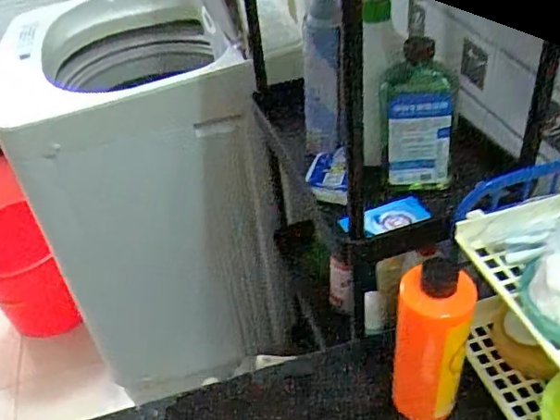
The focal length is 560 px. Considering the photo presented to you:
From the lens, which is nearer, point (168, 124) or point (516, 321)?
point (516, 321)

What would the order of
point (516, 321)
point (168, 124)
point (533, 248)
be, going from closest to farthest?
point (533, 248), point (516, 321), point (168, 124)

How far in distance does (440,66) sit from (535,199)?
6.04 inches

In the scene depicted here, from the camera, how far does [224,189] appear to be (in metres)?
0.958

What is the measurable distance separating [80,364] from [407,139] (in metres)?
1.293

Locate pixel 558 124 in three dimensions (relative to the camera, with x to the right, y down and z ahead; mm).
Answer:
(248, -76, 496)

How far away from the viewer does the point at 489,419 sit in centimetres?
51.3

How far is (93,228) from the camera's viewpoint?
1062 mm

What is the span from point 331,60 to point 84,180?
1.849ft

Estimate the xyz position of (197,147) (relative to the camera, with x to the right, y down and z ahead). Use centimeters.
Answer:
(-13.3, -10.1, 89.5)

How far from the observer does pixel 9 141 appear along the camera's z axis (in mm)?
878

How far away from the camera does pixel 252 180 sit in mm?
920

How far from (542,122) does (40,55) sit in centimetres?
96.9

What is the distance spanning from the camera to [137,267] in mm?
1124

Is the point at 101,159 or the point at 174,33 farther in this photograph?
the point at 174,33

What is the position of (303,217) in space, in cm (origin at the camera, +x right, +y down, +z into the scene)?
(3.7, 1.2, 88.1)

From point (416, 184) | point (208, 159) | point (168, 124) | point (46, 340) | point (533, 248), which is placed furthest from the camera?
point (46, 340)

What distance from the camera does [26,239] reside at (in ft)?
5.528

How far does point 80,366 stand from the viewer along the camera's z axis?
1.545m

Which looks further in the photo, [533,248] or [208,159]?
[208,159]

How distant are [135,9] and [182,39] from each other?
98 millimetres

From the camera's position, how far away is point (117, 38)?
3.123ft

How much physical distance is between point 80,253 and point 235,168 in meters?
0.397
